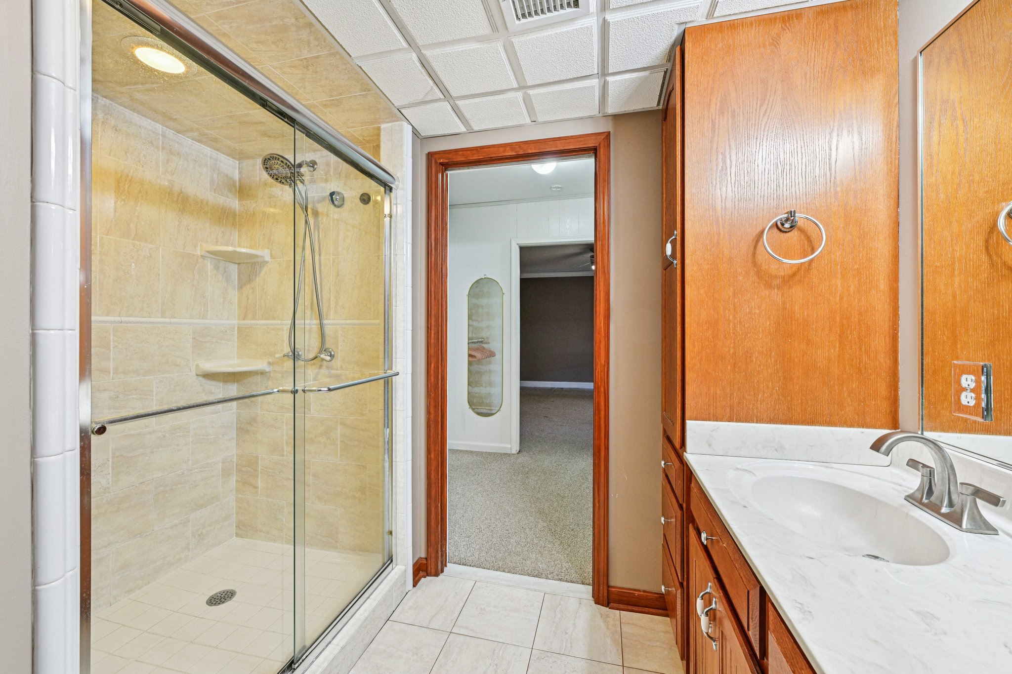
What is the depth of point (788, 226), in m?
1.121
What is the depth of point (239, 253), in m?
2.210
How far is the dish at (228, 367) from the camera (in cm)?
224.0
